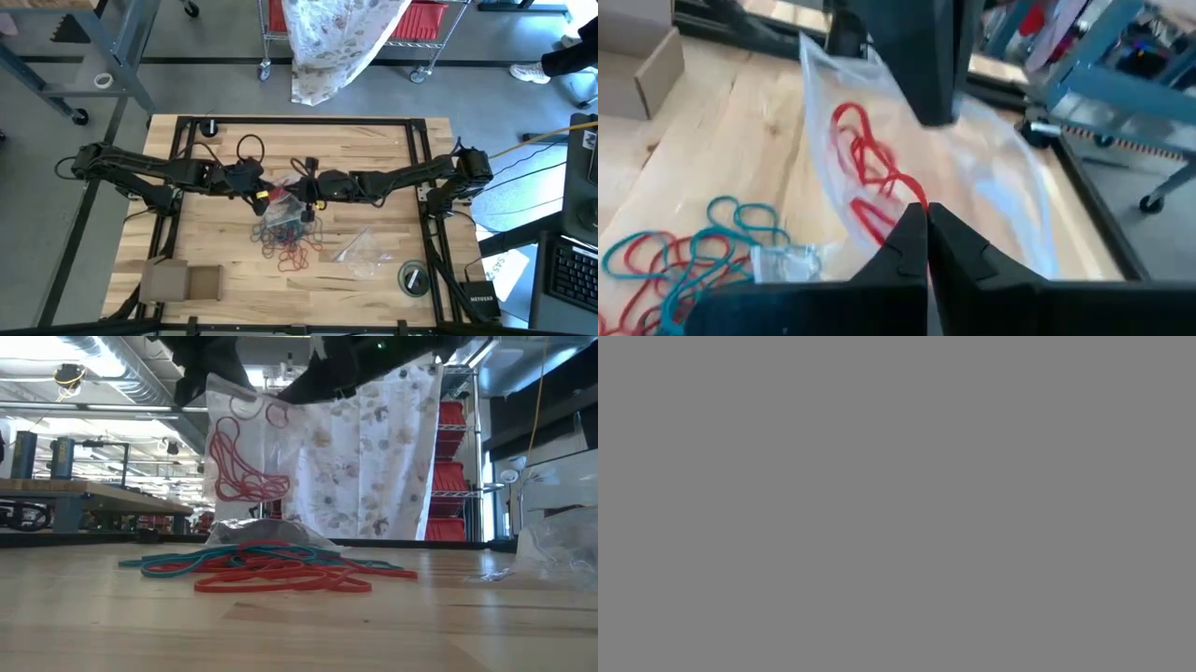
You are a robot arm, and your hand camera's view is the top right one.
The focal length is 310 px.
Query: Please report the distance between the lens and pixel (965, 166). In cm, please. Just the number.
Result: 43
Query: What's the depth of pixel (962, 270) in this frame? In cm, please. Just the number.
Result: 6
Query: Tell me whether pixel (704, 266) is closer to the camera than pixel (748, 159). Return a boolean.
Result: true
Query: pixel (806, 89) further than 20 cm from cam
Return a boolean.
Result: true
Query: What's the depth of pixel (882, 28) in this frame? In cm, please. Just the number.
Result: 12
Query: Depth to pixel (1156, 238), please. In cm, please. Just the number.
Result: 166
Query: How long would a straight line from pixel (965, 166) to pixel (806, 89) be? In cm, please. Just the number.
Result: 24
